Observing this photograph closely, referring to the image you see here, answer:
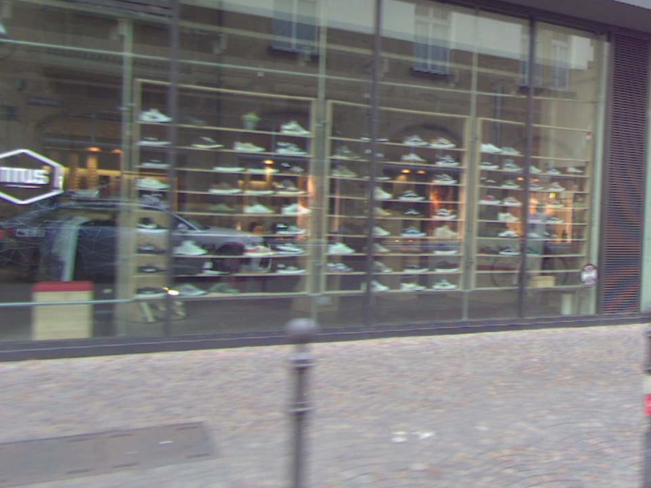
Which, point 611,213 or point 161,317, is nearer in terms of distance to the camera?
point 161,317

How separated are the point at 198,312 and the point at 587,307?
198 inches

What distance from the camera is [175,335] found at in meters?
6.70

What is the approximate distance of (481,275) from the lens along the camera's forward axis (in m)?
9.89

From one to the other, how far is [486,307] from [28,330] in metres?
5.10

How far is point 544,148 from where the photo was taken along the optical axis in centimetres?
940

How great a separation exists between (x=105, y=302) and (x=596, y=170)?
6029 millimetres

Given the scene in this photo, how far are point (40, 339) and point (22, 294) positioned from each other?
407mm

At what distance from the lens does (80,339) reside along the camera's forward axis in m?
6.42

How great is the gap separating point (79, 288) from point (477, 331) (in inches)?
162

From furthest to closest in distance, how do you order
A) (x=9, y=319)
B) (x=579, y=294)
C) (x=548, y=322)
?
(x=579, y=294)
(x=548, y=322)
(x=9, y=319)

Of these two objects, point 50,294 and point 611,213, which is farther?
point 611,213

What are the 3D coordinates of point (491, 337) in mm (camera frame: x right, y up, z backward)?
(1849, -1000, -7280)

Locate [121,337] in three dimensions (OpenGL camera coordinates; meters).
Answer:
(-1.82, -0.82, -6.56)

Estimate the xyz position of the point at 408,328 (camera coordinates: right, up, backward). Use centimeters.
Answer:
(96, -92, -753)

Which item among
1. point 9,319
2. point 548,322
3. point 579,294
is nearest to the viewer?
point 9,319

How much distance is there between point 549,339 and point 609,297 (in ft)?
6.35

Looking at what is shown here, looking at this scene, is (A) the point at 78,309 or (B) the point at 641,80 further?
(B) the point at 641,80

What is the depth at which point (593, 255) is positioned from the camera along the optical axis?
843cm

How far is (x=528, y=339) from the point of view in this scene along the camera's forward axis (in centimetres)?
717

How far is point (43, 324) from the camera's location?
6.58m

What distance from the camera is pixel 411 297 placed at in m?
10.1

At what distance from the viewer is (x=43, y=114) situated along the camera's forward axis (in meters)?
19.6
